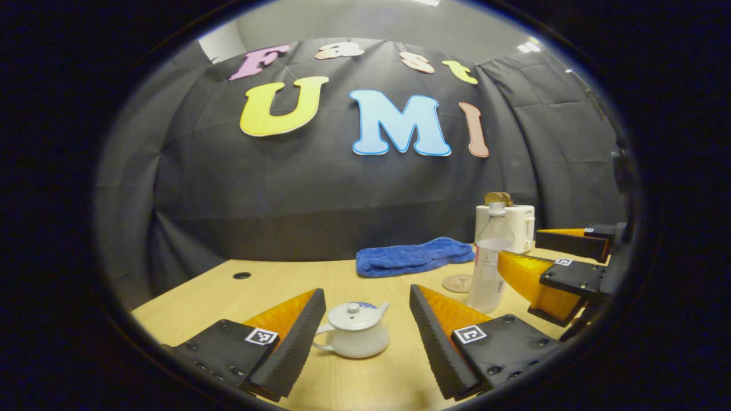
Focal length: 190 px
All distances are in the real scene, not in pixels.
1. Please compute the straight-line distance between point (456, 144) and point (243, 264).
92.8 cm
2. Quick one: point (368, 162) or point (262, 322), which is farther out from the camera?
point (368, 162)
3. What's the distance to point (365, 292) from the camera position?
35.0 cm
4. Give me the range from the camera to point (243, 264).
50.3 cm
